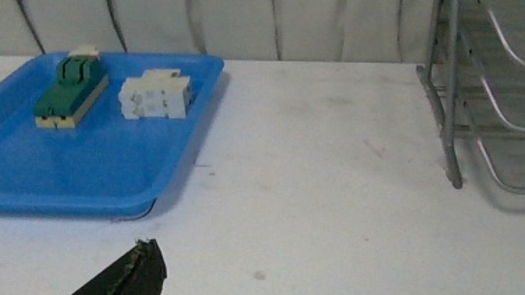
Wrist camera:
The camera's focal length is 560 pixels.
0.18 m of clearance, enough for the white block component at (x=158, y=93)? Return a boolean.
true

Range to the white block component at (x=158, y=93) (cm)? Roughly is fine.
I'd say 65 cm.

